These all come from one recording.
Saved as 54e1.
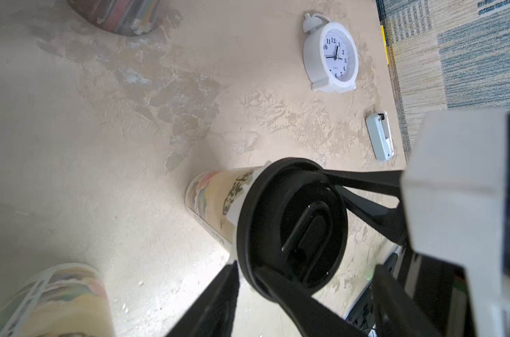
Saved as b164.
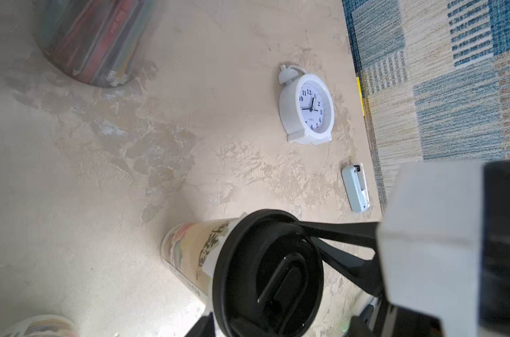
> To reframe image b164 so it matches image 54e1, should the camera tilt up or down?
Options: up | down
down
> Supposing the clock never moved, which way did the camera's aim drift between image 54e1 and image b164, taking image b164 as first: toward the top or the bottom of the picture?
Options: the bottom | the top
the bottom
